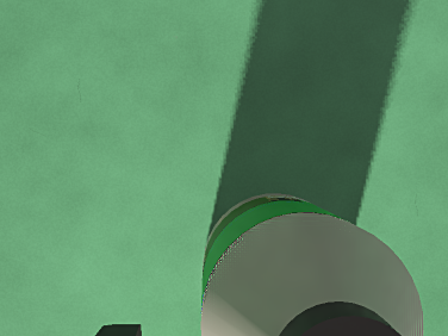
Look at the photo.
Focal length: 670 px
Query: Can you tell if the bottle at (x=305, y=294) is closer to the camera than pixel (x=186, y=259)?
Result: yes
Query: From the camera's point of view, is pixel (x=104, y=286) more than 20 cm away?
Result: yes
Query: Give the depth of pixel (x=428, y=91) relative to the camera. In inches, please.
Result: 11.2 in
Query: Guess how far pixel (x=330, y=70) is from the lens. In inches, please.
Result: 11.2 in
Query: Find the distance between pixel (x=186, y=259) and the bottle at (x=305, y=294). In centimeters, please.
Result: 13.5 cm
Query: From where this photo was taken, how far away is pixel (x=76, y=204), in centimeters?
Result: 28.3 cm
